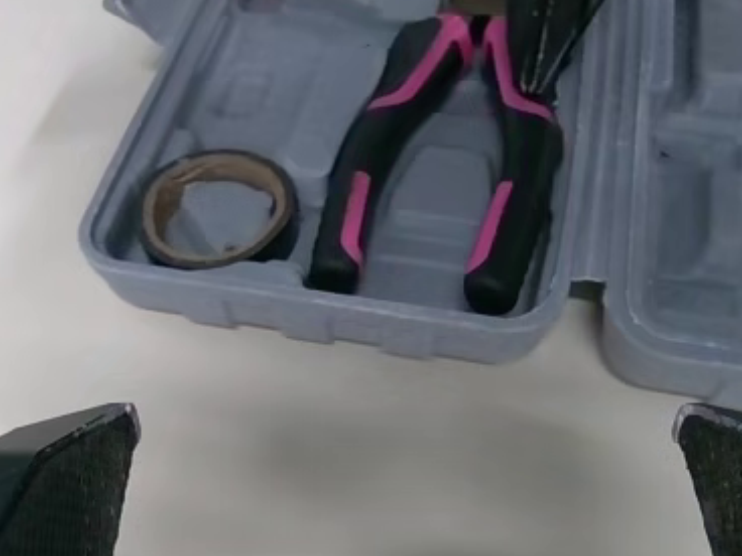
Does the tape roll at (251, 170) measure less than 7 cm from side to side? yep
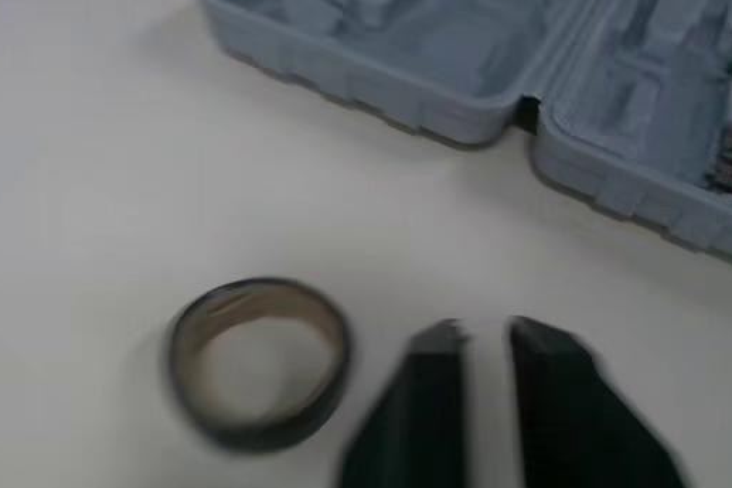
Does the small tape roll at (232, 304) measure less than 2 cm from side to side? nope
